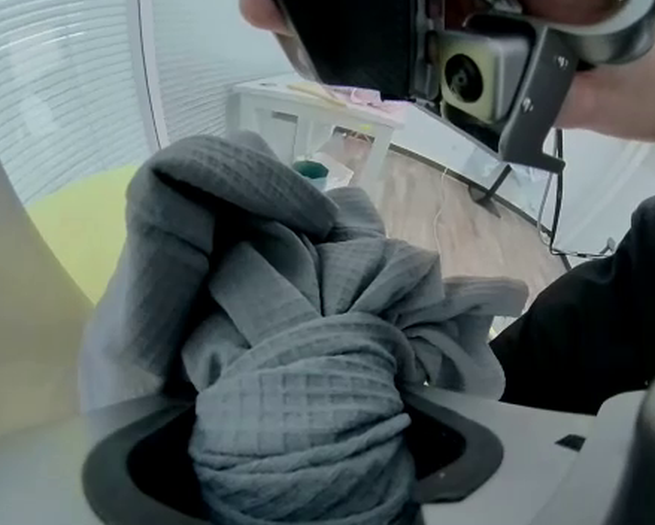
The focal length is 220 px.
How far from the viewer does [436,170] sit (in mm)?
2636

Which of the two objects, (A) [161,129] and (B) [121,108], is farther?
(A) [161,129]

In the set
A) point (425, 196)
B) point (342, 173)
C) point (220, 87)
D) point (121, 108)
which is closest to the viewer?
point (121, 108)

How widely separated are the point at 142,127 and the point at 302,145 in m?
1.196

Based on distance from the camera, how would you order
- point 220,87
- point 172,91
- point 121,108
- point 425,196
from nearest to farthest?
point 121,108 → point 172,91 → point 220,87 → point 425,196

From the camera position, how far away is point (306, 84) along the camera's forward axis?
0.780 metres

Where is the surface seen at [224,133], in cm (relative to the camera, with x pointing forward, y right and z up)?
(80.7, -41.1, 54.6)

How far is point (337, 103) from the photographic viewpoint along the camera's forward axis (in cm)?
67.9

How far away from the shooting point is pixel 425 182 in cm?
232.3

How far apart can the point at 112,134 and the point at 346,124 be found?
0.700 metres

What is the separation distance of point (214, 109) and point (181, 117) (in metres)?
0.164

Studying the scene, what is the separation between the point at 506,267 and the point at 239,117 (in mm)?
2261

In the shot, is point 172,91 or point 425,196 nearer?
point 172,91

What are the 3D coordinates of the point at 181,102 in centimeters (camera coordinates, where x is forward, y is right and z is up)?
(52.6, -43.0, 50.7)

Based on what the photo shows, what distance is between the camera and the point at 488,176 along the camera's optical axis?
8.418ft

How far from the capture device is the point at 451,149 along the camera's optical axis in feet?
8.274

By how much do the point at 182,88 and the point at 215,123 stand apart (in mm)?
222

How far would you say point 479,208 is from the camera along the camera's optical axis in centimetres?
231.7

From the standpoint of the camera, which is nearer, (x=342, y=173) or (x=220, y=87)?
(x=220, y=87)

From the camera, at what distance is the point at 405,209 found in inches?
74.22

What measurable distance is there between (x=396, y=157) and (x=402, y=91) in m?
2.852

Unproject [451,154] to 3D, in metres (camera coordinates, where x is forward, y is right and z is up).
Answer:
(2.554, 1.561, 1.346)

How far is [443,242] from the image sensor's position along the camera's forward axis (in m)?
1.733
